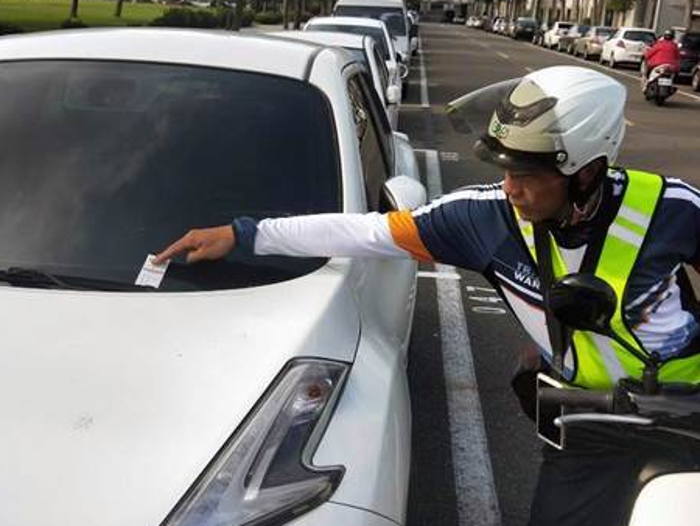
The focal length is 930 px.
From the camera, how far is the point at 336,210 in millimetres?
2772

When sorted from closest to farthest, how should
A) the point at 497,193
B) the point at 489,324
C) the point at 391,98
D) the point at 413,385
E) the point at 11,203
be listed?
the point at 497,193 < the point at 11,203 < the point at 413,385 < the point at 489,324 < the point at 391,98

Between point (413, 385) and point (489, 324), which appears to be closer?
point (413, 385)

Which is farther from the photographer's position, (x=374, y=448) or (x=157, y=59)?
(x=157, y=59)

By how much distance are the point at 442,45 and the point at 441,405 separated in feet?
147

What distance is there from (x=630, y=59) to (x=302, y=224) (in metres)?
36.9

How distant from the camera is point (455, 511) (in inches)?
139

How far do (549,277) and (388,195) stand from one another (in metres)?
1.19

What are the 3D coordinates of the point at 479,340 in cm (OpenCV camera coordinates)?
(78, 46, 556)

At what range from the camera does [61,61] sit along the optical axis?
309cm

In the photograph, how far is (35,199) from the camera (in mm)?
2675

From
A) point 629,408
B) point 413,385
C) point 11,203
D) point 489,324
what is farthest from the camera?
point 489,324

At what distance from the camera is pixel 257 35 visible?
11.7 ft

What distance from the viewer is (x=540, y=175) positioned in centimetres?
189

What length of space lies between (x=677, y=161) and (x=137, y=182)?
39.5 feet

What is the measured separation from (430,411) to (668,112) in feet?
59.0

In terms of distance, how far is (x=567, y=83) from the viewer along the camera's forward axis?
74.9 inches

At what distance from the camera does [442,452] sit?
13.2ft

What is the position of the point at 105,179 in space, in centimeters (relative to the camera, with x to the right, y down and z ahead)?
(-73, -25, 275)

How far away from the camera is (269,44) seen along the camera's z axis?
132 inches

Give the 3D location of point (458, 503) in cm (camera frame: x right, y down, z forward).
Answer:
(42, 93, 359)

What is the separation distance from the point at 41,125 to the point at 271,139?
0.73 metres
